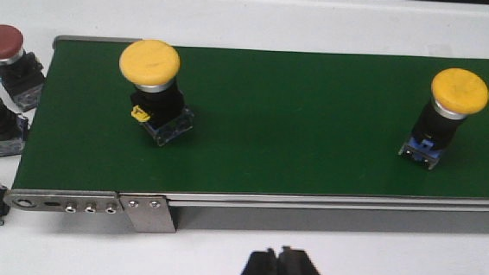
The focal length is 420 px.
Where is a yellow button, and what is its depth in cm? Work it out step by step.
Location: (460, 90)
Edge pixels: (432, 91), (488, 91)
Size in pixels = 488 - 432 = 56 px
Real size ≈ 3.7 cm
Distance from the camera = focal length × real size / size in pixels = 420 × 3.7 / 56 = 27.8 cm
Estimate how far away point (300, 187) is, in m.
0.325
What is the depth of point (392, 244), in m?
0.385
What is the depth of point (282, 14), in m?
0.513
